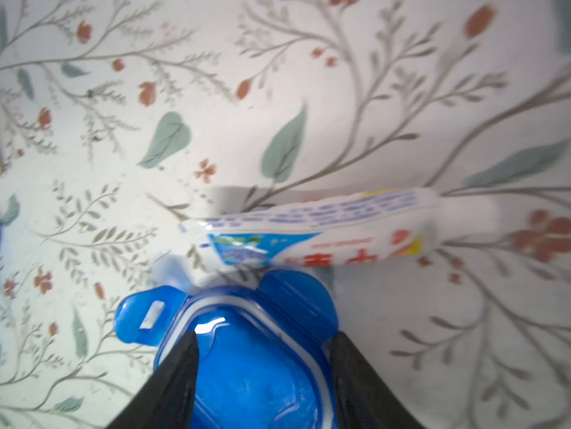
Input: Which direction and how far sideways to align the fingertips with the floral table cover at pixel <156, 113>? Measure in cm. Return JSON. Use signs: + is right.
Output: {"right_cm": -5.6}
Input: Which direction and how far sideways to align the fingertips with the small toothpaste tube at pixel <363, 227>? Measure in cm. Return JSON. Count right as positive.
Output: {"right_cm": 3.3}
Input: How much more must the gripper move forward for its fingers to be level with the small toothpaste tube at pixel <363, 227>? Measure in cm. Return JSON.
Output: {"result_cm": 0.7}
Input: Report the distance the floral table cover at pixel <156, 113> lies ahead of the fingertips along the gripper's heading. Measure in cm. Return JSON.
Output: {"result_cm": 6.5}
